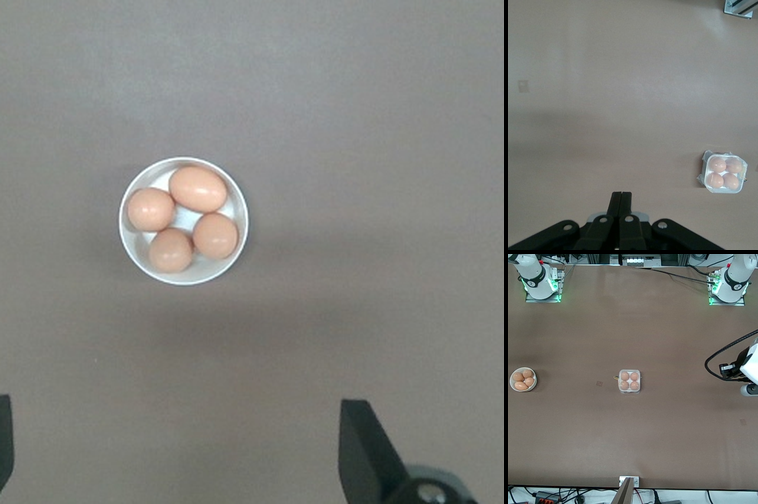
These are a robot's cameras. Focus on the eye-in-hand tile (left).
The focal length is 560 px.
Q1. Edge to edge, how wide is the round white bowl at (126,229), in mm?
A1. 123

Q2. Depth estimate for the round white bowl at (126,229), please. Report lengths in mm.
A2. 521

